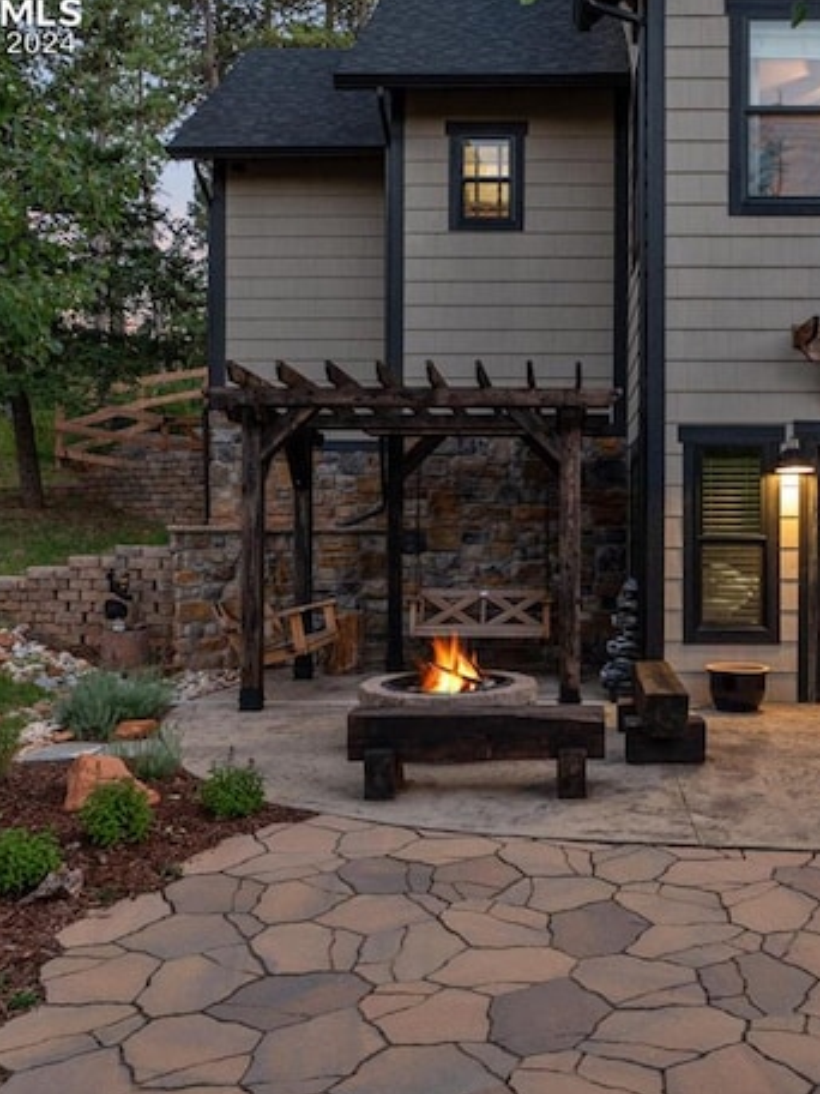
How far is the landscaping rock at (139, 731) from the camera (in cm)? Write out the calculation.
Opposite edges: (114, 731), (159, 728)
Physical span ~ 32.2 cm
Span in the image = sqrt((159 - 114)**2 + (731 - 728)**2) = 45 px
Focal length ~ 970 px
Distance = focal length * physical span / span in the image = 970 * 32.2 / 45 = 694.1 cm
